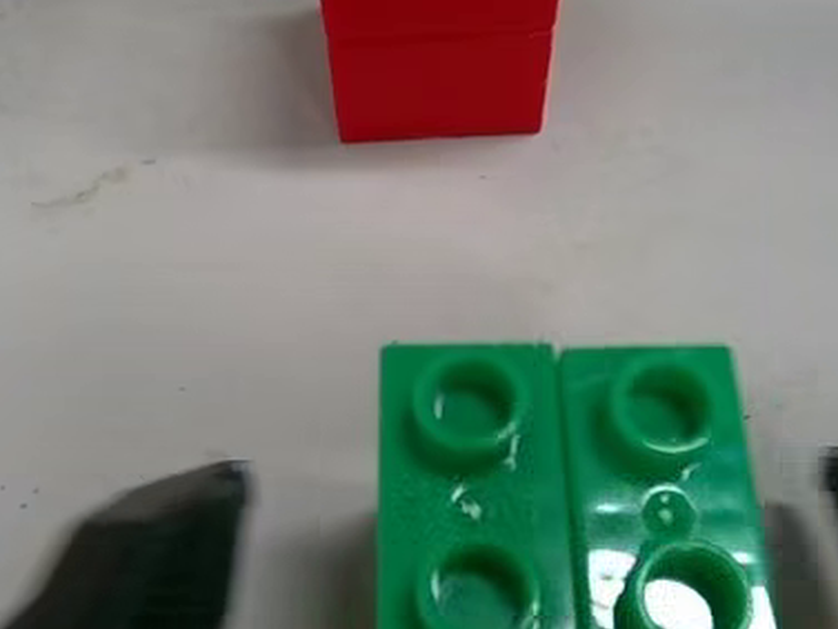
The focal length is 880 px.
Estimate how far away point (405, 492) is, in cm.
7.7
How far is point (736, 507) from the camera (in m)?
0.079
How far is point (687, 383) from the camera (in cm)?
8.3
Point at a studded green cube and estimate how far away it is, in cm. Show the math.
Position in the image: (574, 570)
Opposite edges: (378, 550), (763, 550)
Size in the image = 763 - 378 = 385 px
Real size ≈ 3.4 cm
Distance = focal length * real size / size in the image = 880 * 3.4 / 385 = 7.8 cm
